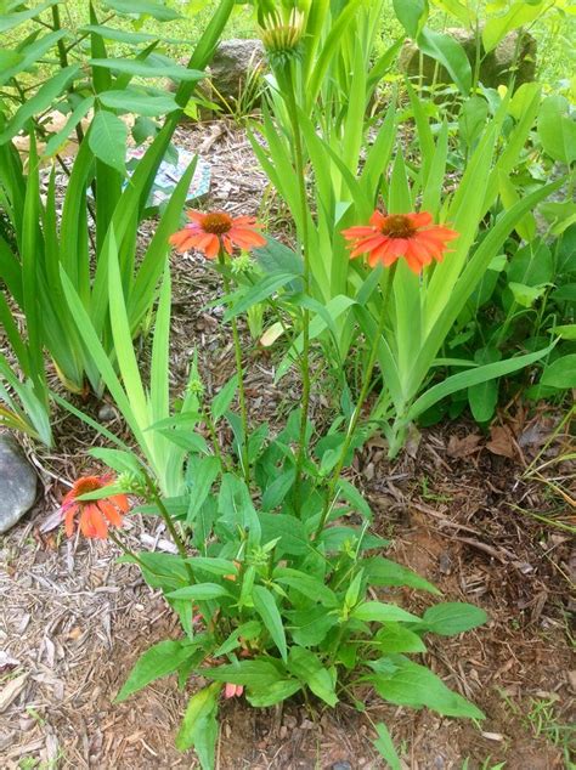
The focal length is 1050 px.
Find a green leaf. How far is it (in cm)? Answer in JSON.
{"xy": [421, 690], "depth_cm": 100.5}
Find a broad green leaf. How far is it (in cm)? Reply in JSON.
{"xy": [147, 68], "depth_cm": 105.2}
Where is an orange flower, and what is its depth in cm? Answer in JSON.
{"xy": [400, 239], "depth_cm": 85.8}
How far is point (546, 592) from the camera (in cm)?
124.1
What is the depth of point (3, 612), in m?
1.21
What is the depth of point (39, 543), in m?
1.27
